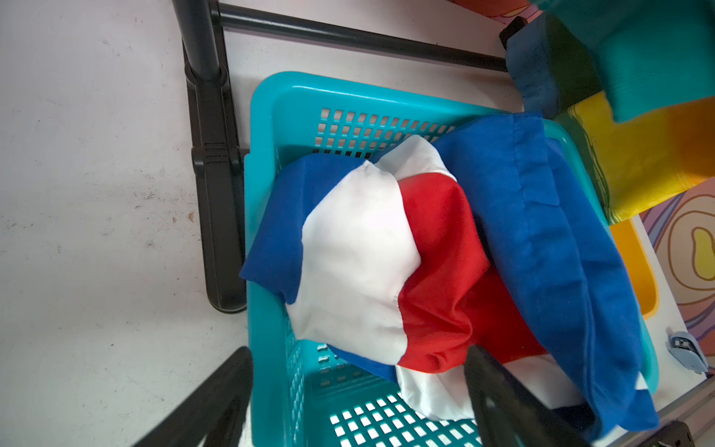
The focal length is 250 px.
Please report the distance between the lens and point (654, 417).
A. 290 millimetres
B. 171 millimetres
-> B.
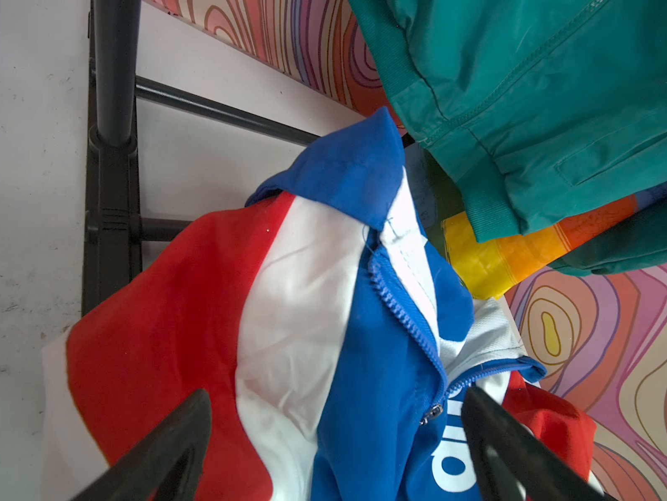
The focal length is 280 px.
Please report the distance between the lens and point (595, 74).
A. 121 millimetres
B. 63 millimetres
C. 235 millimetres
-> C.
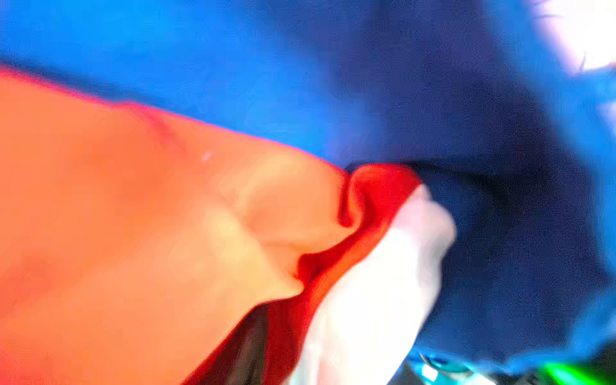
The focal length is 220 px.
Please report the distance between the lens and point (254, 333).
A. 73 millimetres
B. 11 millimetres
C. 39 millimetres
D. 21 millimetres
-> A.
